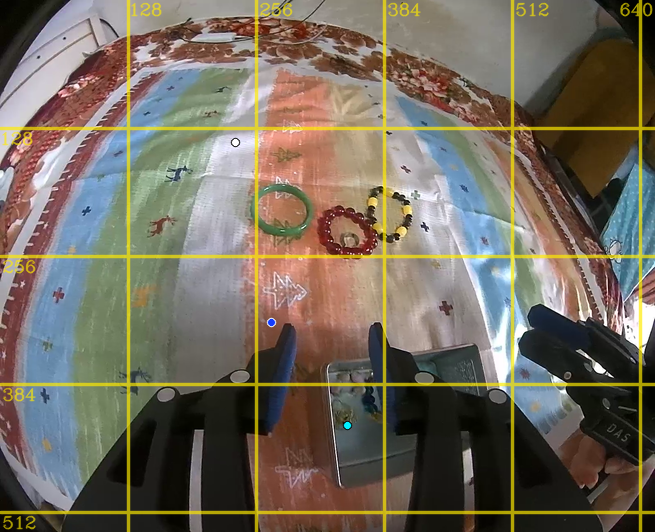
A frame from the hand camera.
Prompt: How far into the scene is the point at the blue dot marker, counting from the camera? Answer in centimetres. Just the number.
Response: 21.8

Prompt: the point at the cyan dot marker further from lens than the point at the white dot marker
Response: No

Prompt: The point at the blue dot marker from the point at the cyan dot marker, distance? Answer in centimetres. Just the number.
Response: 11.6

